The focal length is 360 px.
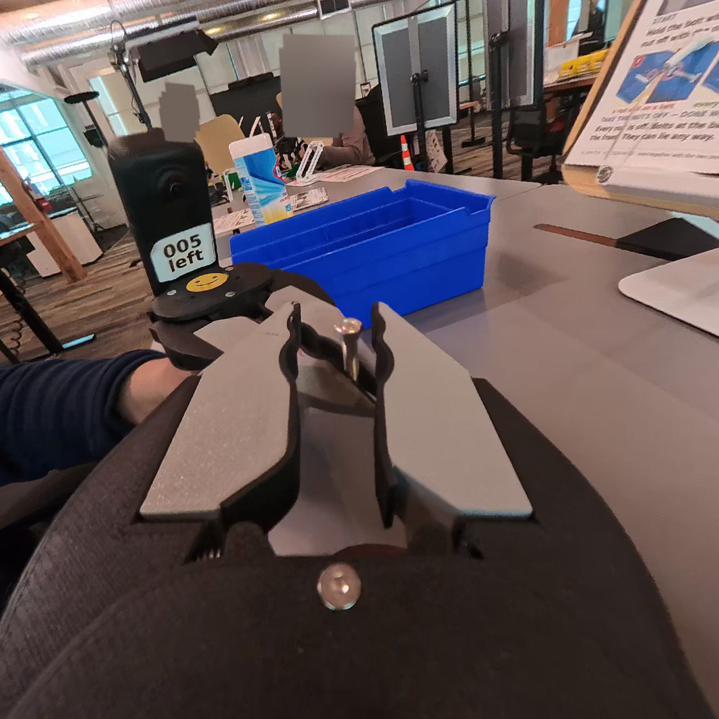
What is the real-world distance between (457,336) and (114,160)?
301 millimetres

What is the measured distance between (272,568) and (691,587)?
21.0cm

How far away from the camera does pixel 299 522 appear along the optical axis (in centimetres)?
23.6

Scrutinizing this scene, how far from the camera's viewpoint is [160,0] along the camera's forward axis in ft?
13.845

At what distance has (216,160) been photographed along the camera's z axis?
1.625 meters

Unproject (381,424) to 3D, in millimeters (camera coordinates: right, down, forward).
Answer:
(4, 14, 82)

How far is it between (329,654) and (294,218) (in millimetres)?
524

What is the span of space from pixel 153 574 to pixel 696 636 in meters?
0.213

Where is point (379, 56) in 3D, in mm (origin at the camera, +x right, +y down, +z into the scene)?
(60, -979, 1105)

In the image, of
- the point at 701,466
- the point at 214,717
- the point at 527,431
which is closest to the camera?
the point at 214,717

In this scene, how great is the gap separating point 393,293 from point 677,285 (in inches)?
10.16

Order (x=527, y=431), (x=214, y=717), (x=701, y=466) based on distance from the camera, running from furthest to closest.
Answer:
(x=701, y=466), (x=527, y=431), (x=214, y=717)

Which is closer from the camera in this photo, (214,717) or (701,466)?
(214,717)

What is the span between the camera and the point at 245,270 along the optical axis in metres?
0.227

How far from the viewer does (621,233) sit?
1.528ft

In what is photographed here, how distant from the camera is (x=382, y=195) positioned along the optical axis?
0.523 meters

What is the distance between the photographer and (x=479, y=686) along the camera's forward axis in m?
0.044

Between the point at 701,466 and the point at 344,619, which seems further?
the point at 701,466

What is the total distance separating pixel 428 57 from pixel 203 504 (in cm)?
143.0

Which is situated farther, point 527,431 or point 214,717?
point 527,431

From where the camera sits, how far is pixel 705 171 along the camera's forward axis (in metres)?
0.233

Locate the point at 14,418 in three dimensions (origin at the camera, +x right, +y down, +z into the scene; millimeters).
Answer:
(-290, 48, 286)

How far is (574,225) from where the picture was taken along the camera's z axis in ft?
1.692
